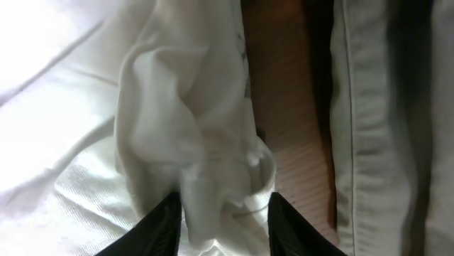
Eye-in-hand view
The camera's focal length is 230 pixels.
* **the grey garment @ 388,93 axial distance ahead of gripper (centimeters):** 0.8
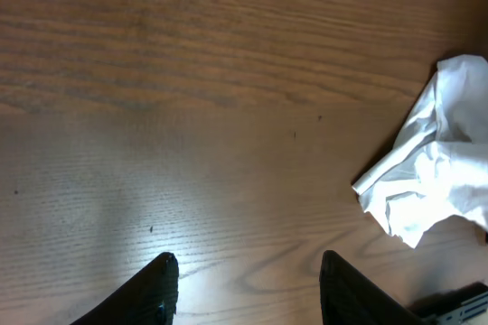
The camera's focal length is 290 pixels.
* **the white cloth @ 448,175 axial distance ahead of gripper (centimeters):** 26.7
